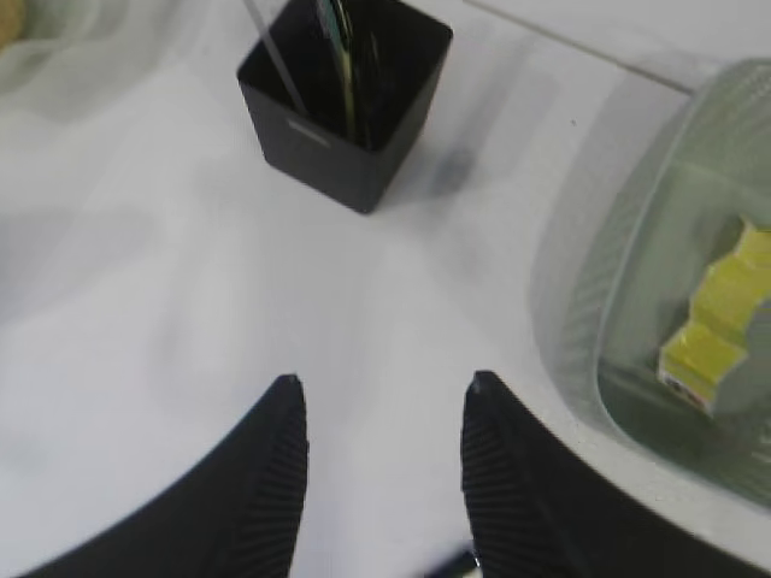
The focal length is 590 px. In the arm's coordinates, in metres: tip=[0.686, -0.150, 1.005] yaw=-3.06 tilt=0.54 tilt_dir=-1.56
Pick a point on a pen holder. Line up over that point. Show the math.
Pen holder: at (311, 147)
Going straight down, the gripper lands at: (359, 355)
Offset right in the picture ≈ -0.024 m
Offset up in the picture ≈ 0.103 m
Picture right, in the arm's axes = (cos(yaw), sin(yaw)) = (cos(-3.06), sin(-3.06)) = (-0.997, -0.082)
Picture up, in the arm's axes = (-sin(yaw), cos(yaw)) = (0.082, -0.997)
Move = offset right × picture right + offset up × picture up = -0.024 × (-0.997, -0.082) + 0.103 × (0.082, -0.997) = (0.032, -0.101) m
Target = tip + move = (0.686, -0.150) + (0.032, -0.101) = (0.718, -0.251) m
Length of the move = √(0.032² + (-0.101)²) = 0.106 m
Already lined up (within 0.02 m)? 0.106 ≥ 0.02, so no
